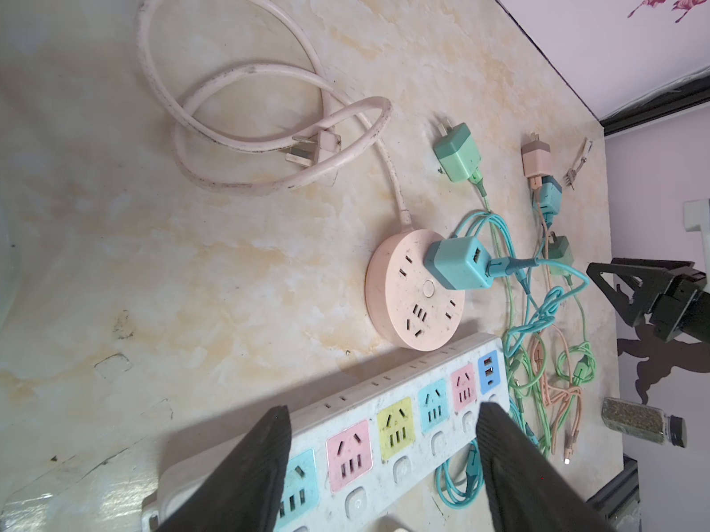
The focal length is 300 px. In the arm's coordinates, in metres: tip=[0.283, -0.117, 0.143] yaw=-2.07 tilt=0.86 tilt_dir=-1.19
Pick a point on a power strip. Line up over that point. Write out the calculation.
Power strip: at (396, 428)
Where the gripper would land: (260, 361)
Gap right in the picture ~ 0.096 m
Gap up in the picture ~ -0.053 m
Picture right, in the arm's axes = (cos(yaw), sin(yaw)) = (cos(-2.07), sin(-2.07)) = (-0.479, -0.878)
Picture up, in the arm's axes = (-sin(yaw), cos(yaw)) = (0.878, -0.479)
Move = gap right * picture right + gap up * picture up = 0.096 * (-0.479, -0.878) + (-0.053) * (0.878, -0.479) = (-0.093, -0.059) m
Goal = tip + move = (0.283, -0.117) + (-0.093, -0.059) = (0.190, -0.176) m
Length of the move = sqrt((-0.093)**2 + (-0.059)**2) = 0.110 m
Already lined up (within 0.02 m)? 0.110 >= 0.02, so no
